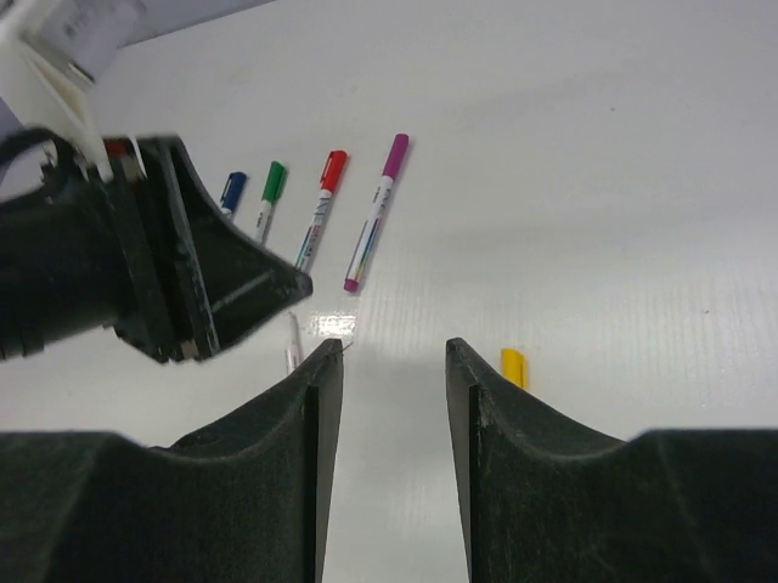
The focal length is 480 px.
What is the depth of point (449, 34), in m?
0.437
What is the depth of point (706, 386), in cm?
25.7
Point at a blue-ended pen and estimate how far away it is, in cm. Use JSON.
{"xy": [236, 181], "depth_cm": 45.2}
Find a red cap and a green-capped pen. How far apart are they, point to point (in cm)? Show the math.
Red cap: at (333, 169), depth ≈ 41.1 cm
Green-capped pen: at (276, 175), depth ≈ 43.5 cm
Offset in the image plane ≈ 5.5 cm
Depth offset = 43.5 − 41.1 = 2.4 cm
Total distance = √(offset in the image plane² + depth offset²) = √(5.5² + 2.4²) = 6.0 cm
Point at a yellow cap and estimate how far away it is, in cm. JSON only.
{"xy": [512, 358], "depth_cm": 29.3}
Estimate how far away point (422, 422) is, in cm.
30.8
